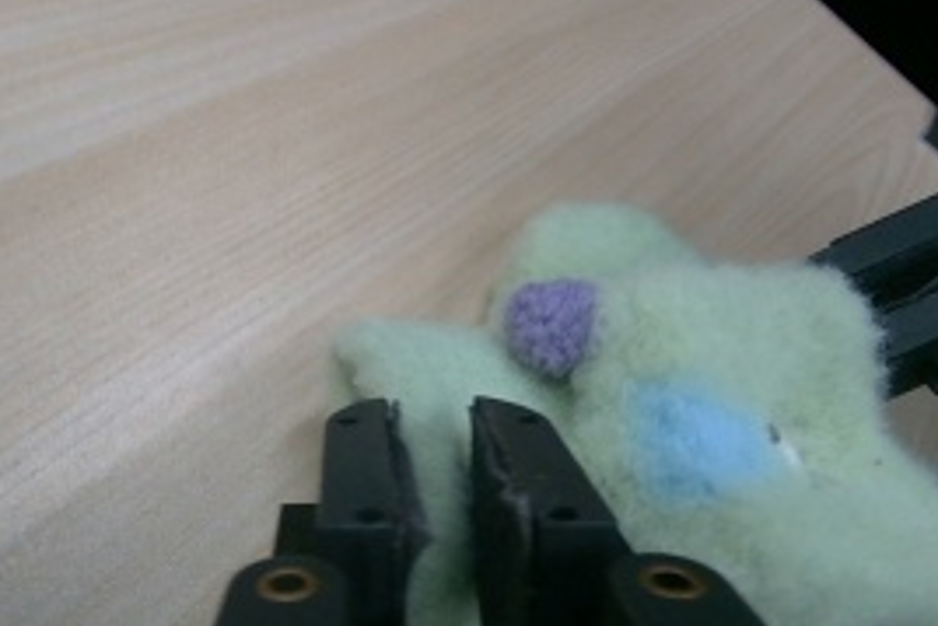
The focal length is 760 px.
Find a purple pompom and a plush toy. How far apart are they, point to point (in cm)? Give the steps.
Purple pompom: pixel (554, 306), depth ≈ 11.2 cm
Plush toy: pixel (698, 365), depth ≈ 12.0 cm
Offset across the image ≈ 2.6 cm
Depth offset = 12.0 − 11.2 = 0.8 cm
Total distance = √(offset across the image² + depth offset²) = √(2.6² + 0.8²) = 2.7 cm
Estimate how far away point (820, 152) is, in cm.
27.1
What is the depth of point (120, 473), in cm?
12.1
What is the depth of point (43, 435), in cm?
11.9
